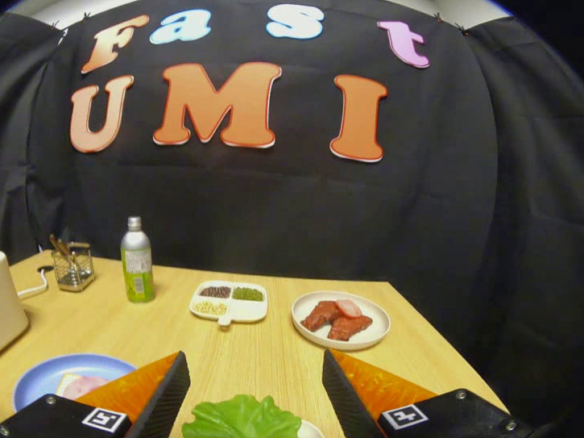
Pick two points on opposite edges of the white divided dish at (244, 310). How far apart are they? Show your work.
Actual size ≈ 15.5 cm
Edges: (190, 300), (267, 307)
Apparent size = √((267 - 190)² + (307 - 300)²) = 77 px
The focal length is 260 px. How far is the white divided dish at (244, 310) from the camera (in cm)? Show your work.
Distance = focal length × actual size / apparent size = 260 × 15.5 / 77 = 52.3 cm
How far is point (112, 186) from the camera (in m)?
0.746
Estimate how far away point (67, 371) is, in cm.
24.9
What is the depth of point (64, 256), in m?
0.464
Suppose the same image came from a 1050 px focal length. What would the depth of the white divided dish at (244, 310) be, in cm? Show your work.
Distance = focal length × actual size / apparent size = 1050 × 15.5 / 77 = 211.4 cm
